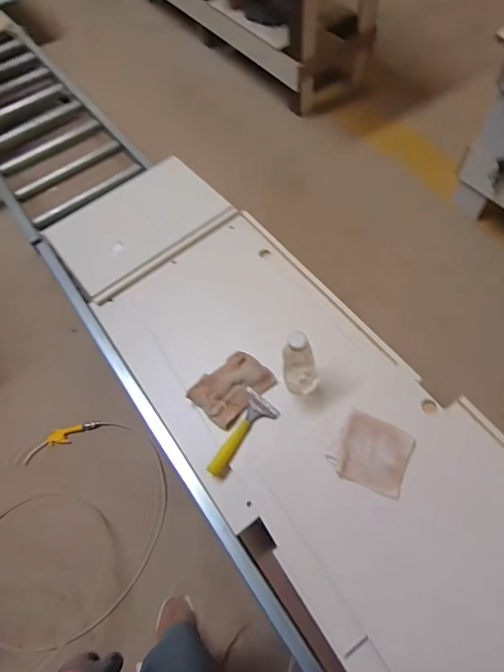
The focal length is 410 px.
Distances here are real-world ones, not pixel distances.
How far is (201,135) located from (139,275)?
1311mm

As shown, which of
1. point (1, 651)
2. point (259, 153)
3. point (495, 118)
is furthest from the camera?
point (259, 153)

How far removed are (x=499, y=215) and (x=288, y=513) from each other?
5.666 feet

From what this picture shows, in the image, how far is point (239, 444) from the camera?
97.1cm

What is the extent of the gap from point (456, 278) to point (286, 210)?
945mm

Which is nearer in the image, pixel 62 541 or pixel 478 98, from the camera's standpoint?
pixel 62 541

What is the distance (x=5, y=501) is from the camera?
140.9 centimetres

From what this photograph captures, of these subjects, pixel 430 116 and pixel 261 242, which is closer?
pixel 261 242

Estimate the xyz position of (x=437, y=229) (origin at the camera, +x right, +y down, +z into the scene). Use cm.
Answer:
(94.9, -54.9, 204.0)

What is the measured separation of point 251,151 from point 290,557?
1961 millimetres

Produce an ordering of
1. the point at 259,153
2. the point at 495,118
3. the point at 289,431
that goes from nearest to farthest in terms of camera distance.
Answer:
the point at 289,431
the point at 495,118
the point at 259,153

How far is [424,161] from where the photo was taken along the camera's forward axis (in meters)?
2.06

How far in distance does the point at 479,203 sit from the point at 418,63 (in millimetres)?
957

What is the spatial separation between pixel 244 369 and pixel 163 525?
26.69 inches

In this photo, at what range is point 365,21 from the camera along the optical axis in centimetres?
211.9

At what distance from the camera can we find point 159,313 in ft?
3.98

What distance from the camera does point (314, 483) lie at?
90.8cm

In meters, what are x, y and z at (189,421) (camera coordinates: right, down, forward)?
(-0.178, 0.244, 1.183)

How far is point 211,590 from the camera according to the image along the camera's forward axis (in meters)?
1.26

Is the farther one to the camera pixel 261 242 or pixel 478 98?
pixel 478 98

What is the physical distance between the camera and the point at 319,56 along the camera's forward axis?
86.38 inches

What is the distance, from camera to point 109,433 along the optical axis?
1503 millimetres

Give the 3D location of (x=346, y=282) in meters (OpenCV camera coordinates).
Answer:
(0.521, -0.300, 2.233)
